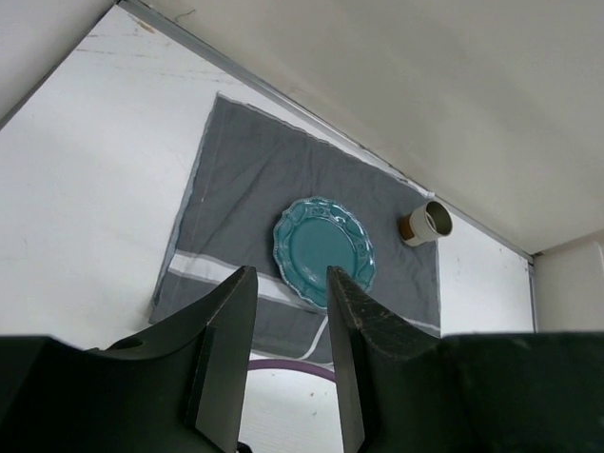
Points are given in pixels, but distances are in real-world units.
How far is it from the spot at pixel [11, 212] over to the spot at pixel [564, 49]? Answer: 81.0 centimetres
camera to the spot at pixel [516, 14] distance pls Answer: 54.6 centimetres
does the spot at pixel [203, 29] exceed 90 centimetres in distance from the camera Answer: no
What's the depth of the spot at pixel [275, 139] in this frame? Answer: 69.0 centimetres
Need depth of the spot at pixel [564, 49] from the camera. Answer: 57.2 centimetres
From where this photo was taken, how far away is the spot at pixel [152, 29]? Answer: 64.9 centimetres
